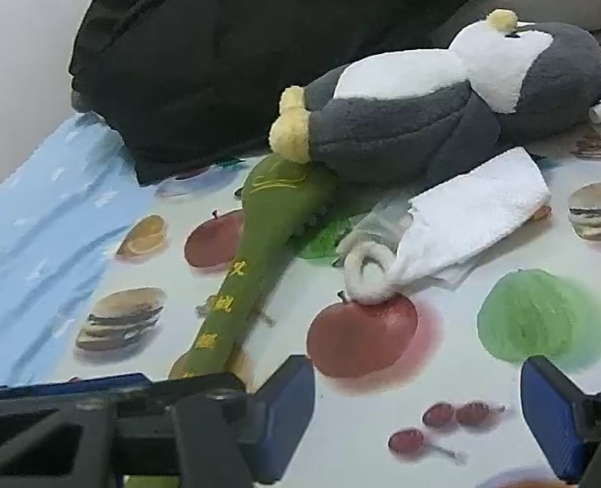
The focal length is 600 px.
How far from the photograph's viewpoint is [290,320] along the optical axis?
0.471m

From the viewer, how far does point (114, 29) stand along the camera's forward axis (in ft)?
2.483

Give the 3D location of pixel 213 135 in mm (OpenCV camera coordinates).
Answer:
(-110, -132, 732)

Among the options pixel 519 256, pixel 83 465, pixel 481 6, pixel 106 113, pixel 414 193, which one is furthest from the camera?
pixel 106 113

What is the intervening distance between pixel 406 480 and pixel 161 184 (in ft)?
1.781

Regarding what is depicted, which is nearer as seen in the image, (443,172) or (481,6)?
(443,172)

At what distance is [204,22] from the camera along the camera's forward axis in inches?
28.54

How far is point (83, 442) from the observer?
0.081 m

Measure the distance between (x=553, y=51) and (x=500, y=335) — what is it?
0.273 m

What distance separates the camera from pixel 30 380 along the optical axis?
52.2 cm

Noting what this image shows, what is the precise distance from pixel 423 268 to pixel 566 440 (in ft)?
1.161

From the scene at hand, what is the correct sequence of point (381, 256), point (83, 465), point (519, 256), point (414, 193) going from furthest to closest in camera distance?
1. point (414, 193)
2. point (381, 256)
3. point (519, 256)
4. point (83, 465)

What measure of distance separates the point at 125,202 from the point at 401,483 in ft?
1.821

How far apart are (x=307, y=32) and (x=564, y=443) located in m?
0.649

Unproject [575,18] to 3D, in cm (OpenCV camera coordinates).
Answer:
(32.9, -28.0, 64.3)

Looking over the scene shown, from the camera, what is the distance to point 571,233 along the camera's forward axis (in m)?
0.431

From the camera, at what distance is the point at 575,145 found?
51.9 cm

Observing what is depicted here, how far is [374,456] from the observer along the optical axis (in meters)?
0.341

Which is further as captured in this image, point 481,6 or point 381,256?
point 481,6

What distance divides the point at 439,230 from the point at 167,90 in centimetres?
42.8

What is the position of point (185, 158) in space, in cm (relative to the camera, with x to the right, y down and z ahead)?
(-15.0, -10.8, 75.8)

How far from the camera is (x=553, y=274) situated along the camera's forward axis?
405 millimetres

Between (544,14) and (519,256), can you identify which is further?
(544,14)
